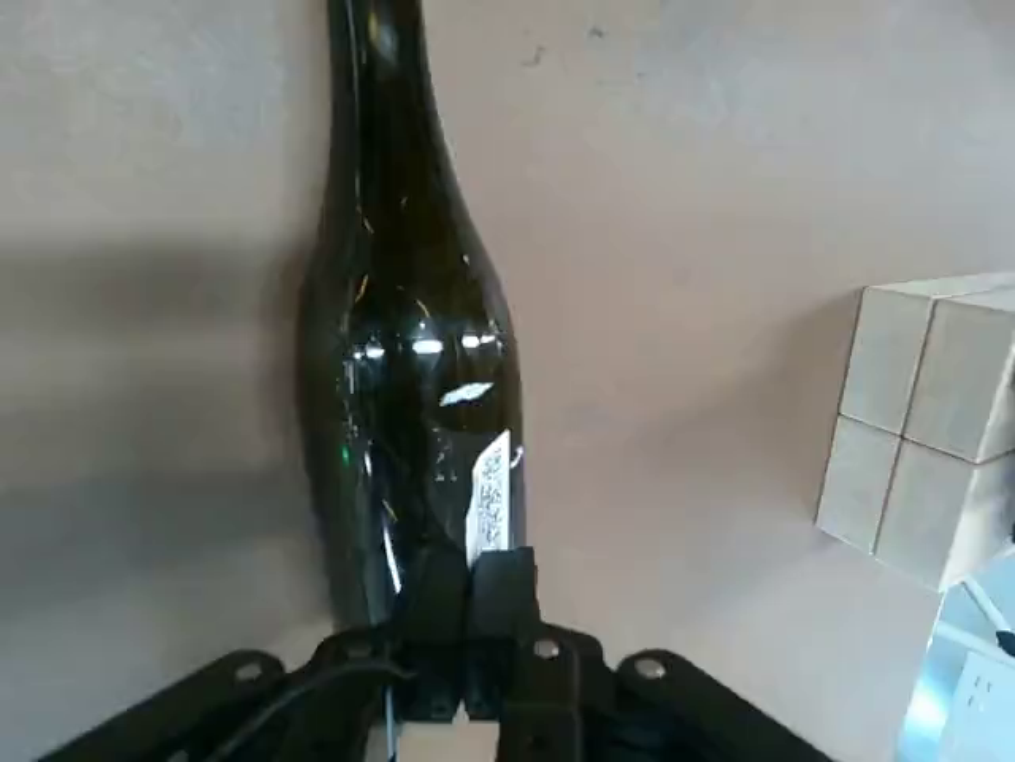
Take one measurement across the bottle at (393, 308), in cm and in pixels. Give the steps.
Real span ≈ 7.1 cm
Edge pixels: (300, 316), (503, 299)
Span in the image = sqrt((503 - 300)^2 + (316 - 299)^2) = 204 px
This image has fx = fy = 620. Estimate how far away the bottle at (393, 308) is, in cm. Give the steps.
Depth = focal length * real span / span in the image = 620 * 7.1 / 204 = 21.6 cm
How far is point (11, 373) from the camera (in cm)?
20.7
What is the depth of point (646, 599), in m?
0.421
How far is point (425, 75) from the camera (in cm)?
20.3
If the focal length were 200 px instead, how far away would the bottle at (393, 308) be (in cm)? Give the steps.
Depth = focal length * real span / span in the image = 200 * 7.1 / 204 = 7.0 cm
